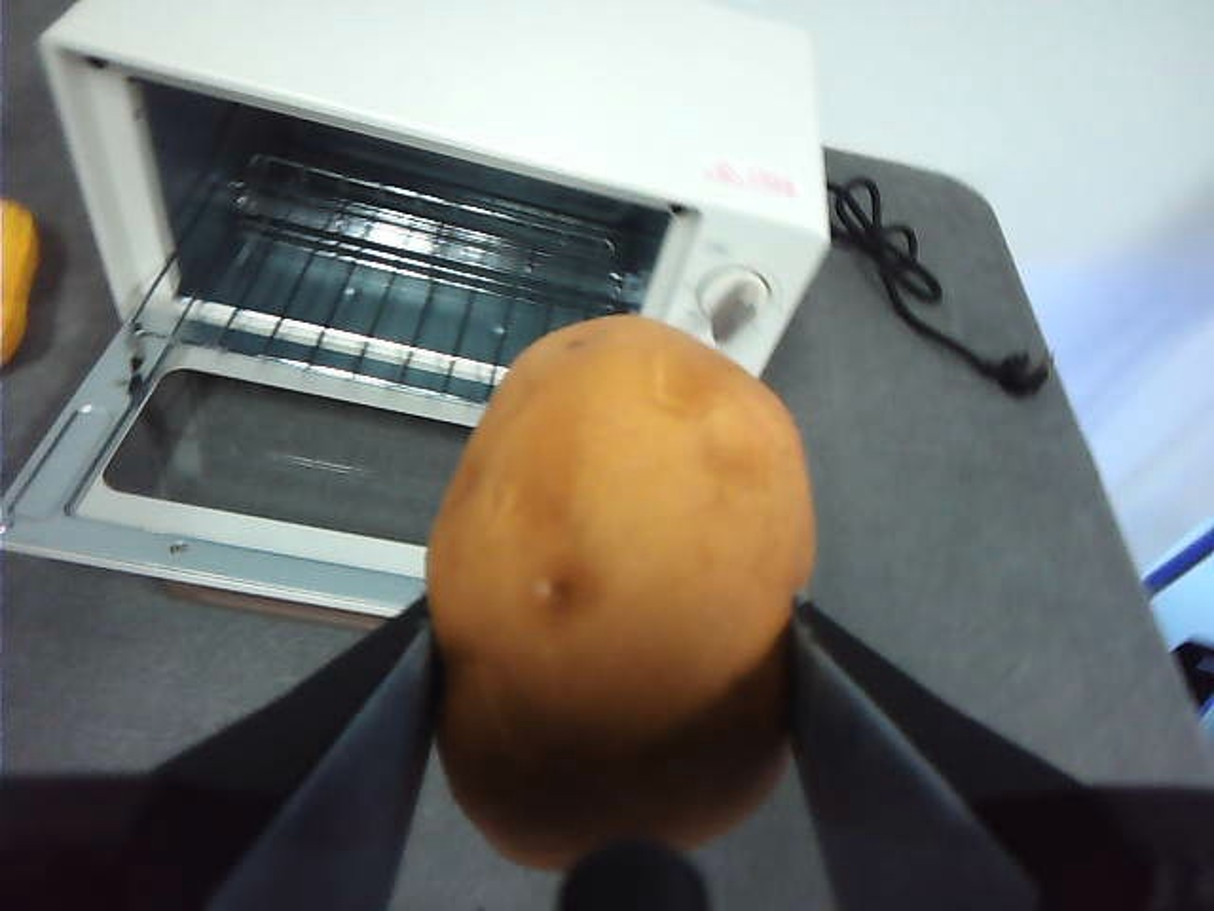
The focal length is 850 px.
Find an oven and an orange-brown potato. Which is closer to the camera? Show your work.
Oven: pixel (475, 95), depth ≈ 40.2 cm
Orange-brown potato: pixel (617, 570), depth ≈ 10.4 cm
Comparison: 10.4 < 40.2
Closer to the camera: orange-brown potato
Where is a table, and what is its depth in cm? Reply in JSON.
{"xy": [947, 570], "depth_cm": 56.2}
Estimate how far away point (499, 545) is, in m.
0.108
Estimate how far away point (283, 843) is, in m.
0.077
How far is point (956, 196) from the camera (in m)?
0.870
